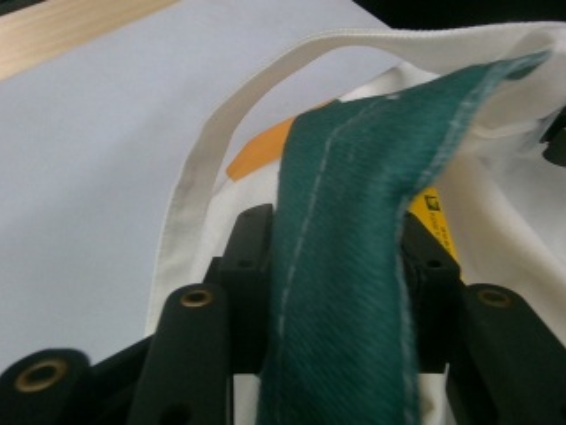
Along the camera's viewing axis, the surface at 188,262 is 8.5 in out.
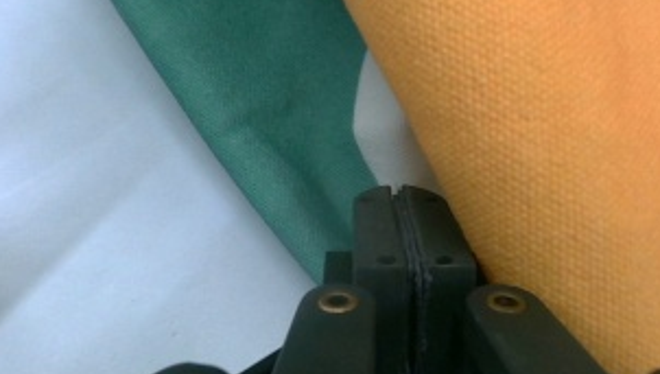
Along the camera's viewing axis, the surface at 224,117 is 5.7 in out.
